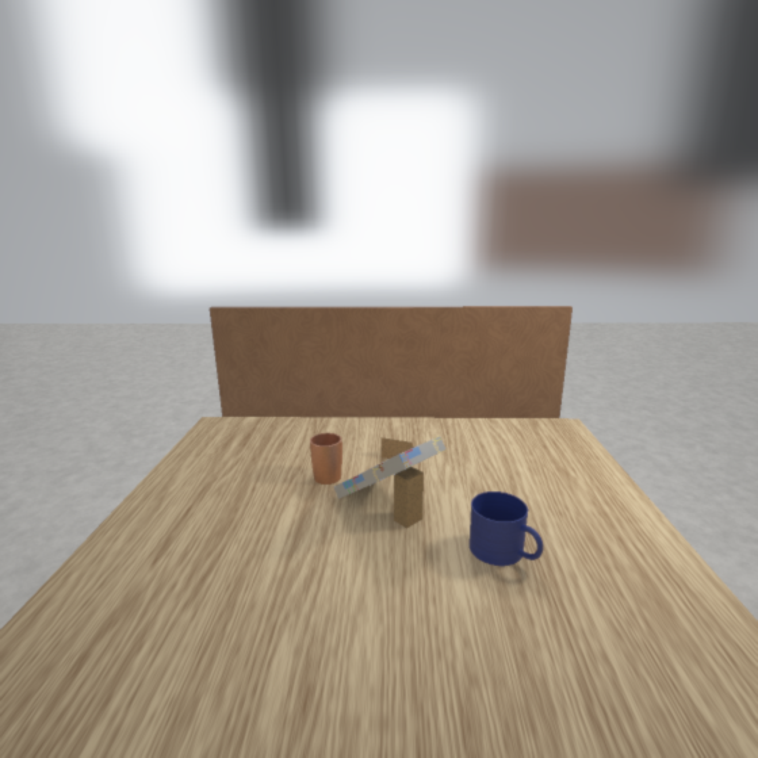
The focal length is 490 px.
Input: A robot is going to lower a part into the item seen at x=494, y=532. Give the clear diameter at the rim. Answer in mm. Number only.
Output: 88
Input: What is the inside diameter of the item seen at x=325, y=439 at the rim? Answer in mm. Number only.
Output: 61
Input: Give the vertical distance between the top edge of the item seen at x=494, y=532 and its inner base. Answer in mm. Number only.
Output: 75
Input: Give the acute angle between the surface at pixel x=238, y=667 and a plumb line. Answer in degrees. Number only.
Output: 90
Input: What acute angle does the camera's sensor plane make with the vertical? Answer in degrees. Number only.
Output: 19
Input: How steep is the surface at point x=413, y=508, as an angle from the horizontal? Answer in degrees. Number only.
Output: 90
